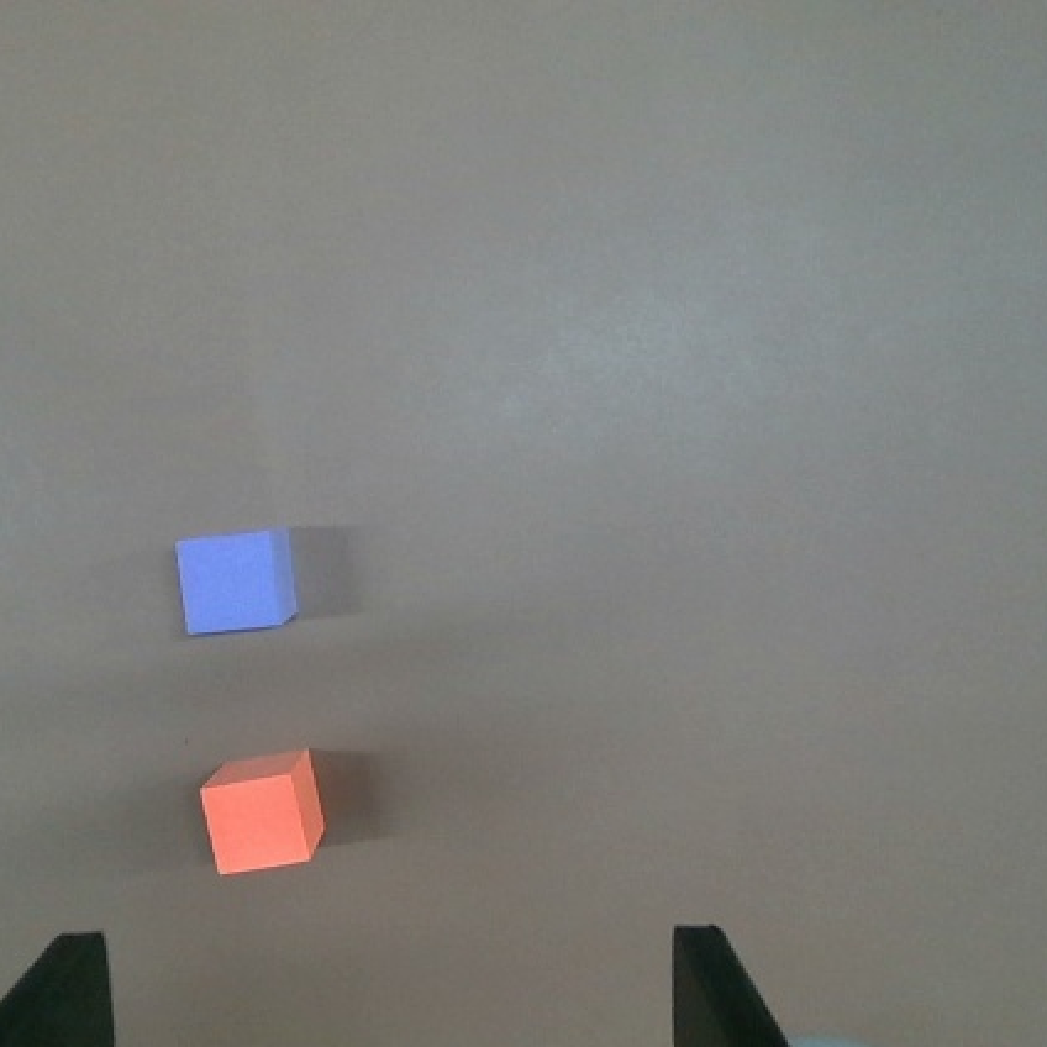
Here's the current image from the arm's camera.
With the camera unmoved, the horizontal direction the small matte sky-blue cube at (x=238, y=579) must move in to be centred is right.
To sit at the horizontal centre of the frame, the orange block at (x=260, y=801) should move right.
